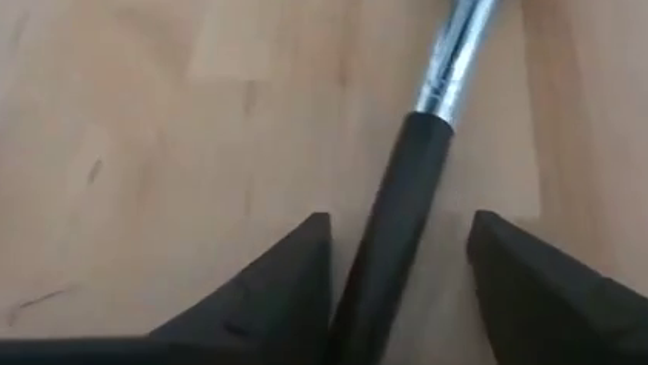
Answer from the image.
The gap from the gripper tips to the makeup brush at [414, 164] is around 2.5 centimeters.
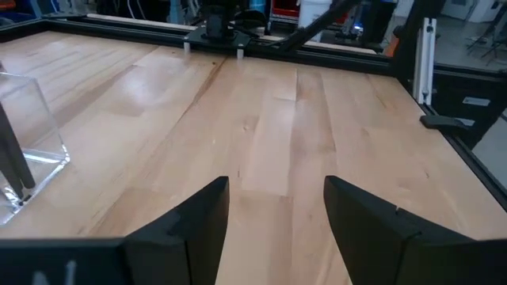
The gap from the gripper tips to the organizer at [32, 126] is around 29.6 centimeters.
